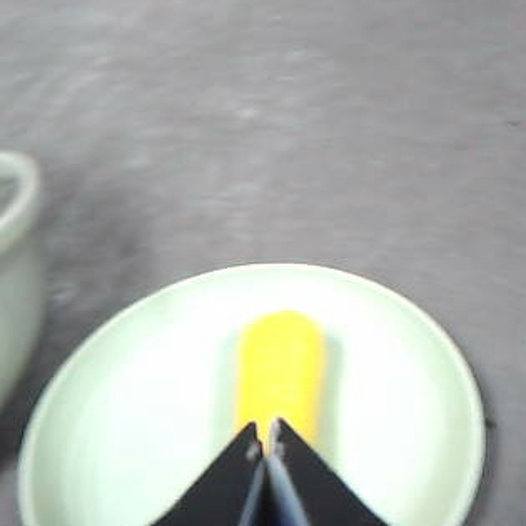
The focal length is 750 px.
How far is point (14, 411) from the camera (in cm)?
38.8
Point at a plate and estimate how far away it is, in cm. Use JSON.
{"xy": [122, 429], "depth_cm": 36.3}
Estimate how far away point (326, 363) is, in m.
0.38
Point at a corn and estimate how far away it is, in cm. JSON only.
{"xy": [281, 366], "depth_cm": 33.5}
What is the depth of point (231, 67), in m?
0.61
